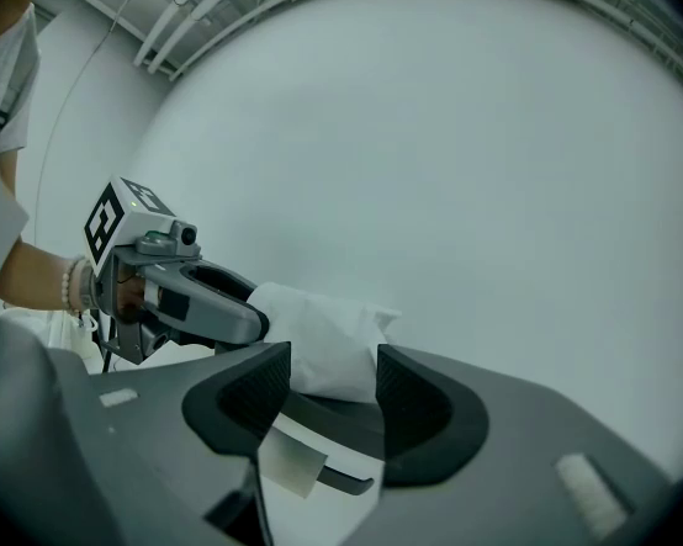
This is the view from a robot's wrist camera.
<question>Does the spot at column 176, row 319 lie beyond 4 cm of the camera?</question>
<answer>yes</answer>
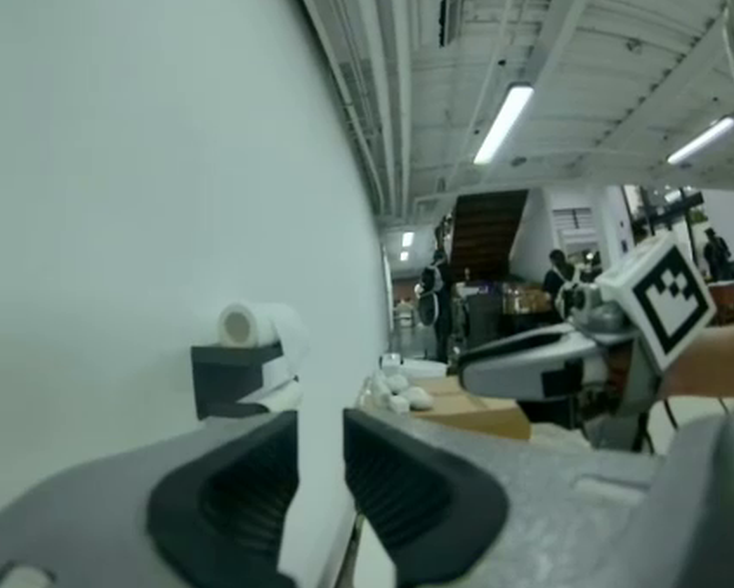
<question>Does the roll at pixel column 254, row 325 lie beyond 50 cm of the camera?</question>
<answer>no</answer>
